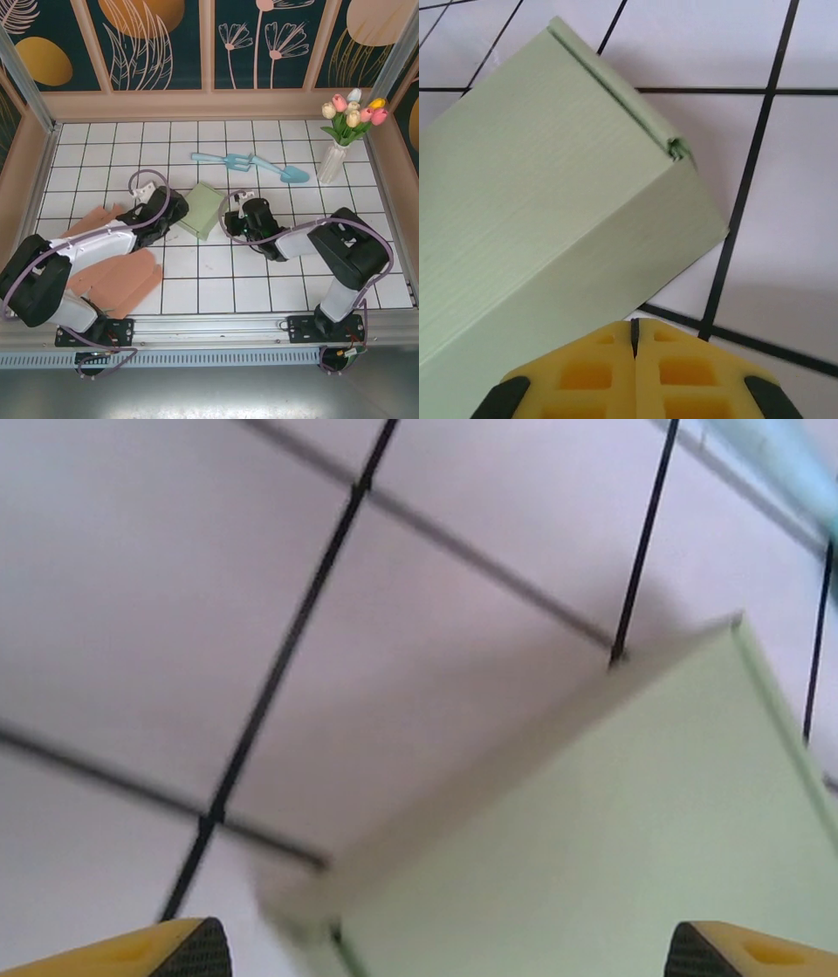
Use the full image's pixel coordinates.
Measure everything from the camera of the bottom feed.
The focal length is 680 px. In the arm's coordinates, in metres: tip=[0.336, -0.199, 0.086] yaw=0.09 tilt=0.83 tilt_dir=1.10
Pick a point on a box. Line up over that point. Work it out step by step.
Box: at (613, 856)
Where the gripper would land: (338, 923)
Error right in the picture ≈ 0.067 m
Error up in the picture ≈ 0.012 m
Picture right, in the arm's axes = (cos(yaw), sin(yaw)) = (cos(0.09), sin(0.09)) = (0.996, 0.090)
Picture up, in the arm's axes = (-sin(yaw), cos(yaw)) = (-0.090, 0.996)
Move = error right × picture right + error up × picture up = 0.067 × (0.996, 0.090) + 0.012 × (-0.090, 0.996) = (0.066, 0.018) m
Target = tip + move = (0.336, -0.199) + (0.066, 0.018) = (0.402, -0.181) m
Distance to move = √(0.066² + 0.018²) = 0.068 m
Already lined up (within 0.02 m)? 0.068 ≥ 0.02, so no
